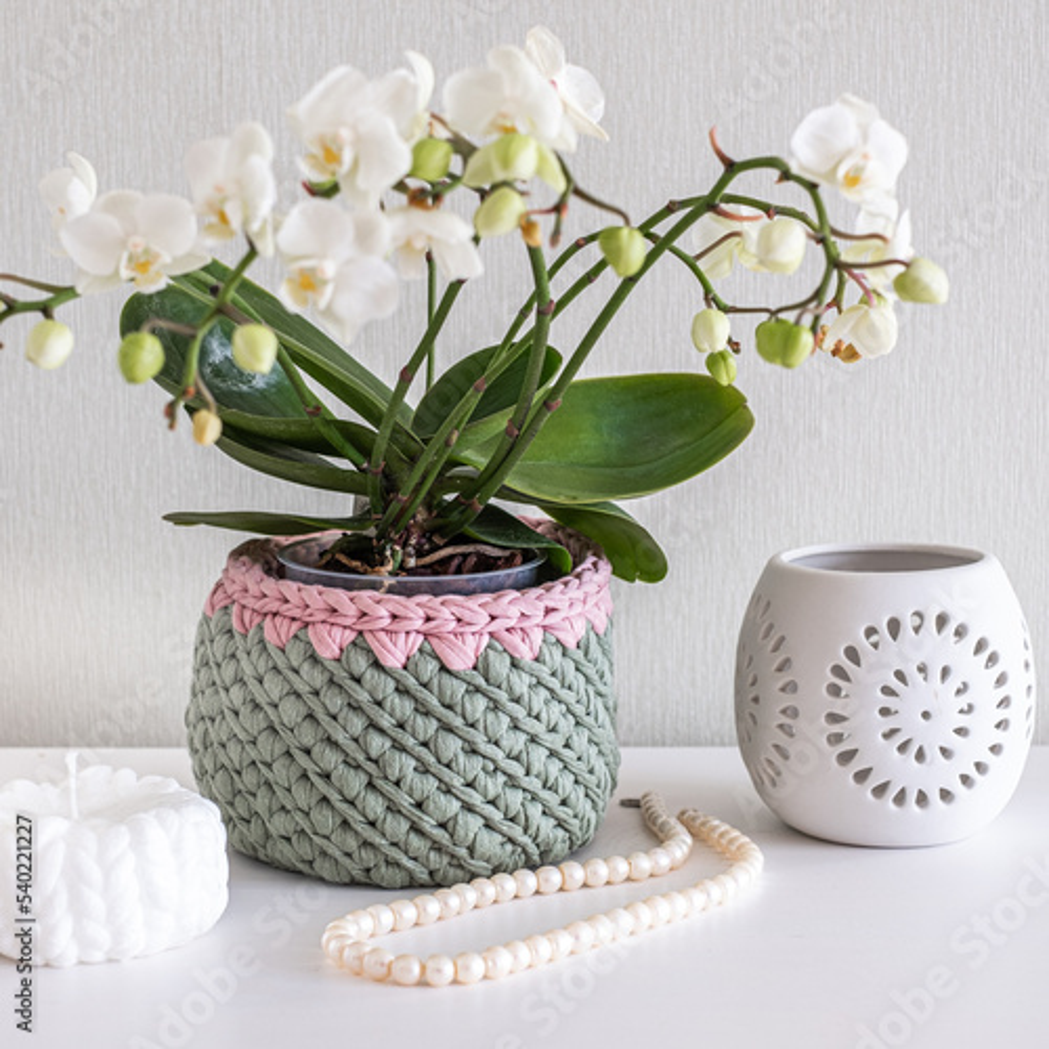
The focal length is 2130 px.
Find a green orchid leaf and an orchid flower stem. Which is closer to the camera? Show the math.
Green orchid leaf: at (626, 439), depth ≈ 87.3 cm
Orchid flower stem: at (563, 382), depth ≈ 78.8 cm
Compare the depths: 78.8 < 87.3
Closer: orchid flower stem
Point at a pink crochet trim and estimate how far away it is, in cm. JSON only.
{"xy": [414, 613], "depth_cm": 79.2}
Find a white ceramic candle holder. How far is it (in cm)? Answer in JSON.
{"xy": [884, 691], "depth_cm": 83.8}
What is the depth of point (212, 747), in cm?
84.0
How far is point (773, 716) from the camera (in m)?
0.857
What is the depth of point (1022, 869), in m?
0.844
